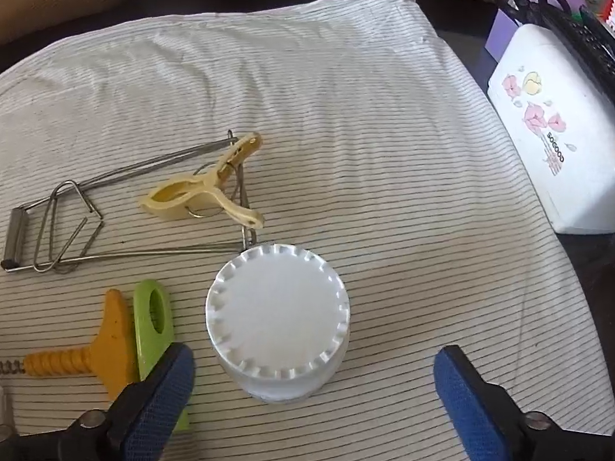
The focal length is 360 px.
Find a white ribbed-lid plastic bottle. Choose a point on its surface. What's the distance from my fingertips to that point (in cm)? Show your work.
Where the fingertips would meet: pixel (313, 339), depth ≈ 13.1 cm
White ribbed-lid plastic bottle: pixel (278, 319), depth ≈ 10.1 cm
Ahead = object depth - fingertip depth = 10.1 - 13.1 = -3.0 cm
Right of the fingertips ≈ -1.0 cm
Down from the fingertips ≈ -1.4 cm
Total distance = √(ahead² + right² + down²) = √((-3.0)² + (-1.0)² + (-1.4)²) = 3.5 cm
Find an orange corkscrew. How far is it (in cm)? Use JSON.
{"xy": [89, 355], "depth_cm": 16.1}
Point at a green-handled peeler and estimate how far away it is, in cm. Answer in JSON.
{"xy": [154, 319], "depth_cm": 17.6}
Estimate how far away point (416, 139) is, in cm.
26.6
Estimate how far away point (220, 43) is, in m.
0.307
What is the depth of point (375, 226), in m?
0.226
